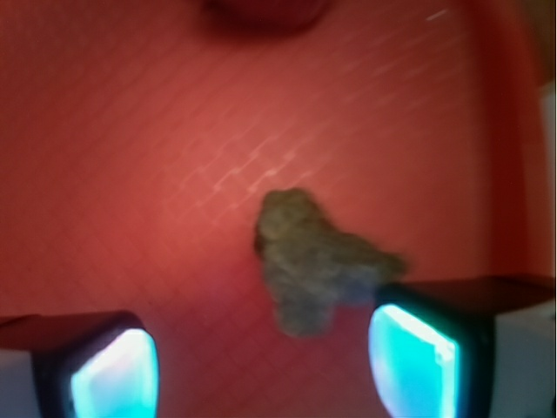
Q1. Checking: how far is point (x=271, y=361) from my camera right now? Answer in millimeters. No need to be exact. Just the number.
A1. 94

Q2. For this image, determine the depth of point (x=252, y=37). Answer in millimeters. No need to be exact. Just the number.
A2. 101

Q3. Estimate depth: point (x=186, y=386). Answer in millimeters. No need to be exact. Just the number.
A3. 94

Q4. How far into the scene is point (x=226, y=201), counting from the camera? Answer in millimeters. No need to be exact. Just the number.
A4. 98

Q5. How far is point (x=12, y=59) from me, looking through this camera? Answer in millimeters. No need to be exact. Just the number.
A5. 102

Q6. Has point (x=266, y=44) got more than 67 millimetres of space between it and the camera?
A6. yes

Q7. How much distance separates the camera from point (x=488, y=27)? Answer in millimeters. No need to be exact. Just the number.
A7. 95

